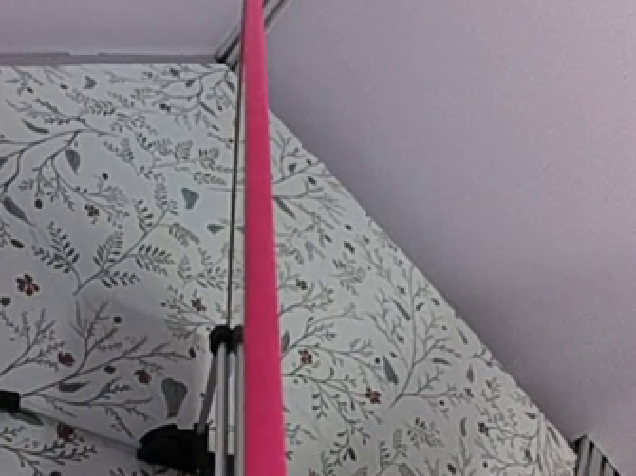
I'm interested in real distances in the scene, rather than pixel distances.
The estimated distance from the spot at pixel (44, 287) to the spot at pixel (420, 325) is 42.8 cm.
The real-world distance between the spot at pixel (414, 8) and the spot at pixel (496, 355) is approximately 46.7 cm.
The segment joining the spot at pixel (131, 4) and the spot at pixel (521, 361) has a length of 65.5 cm.
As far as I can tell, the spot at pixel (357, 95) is 85.6 cm from the camera.
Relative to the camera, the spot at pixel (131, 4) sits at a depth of 67.7 cm.
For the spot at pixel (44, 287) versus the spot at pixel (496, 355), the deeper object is the spot at pixel (496, 355).
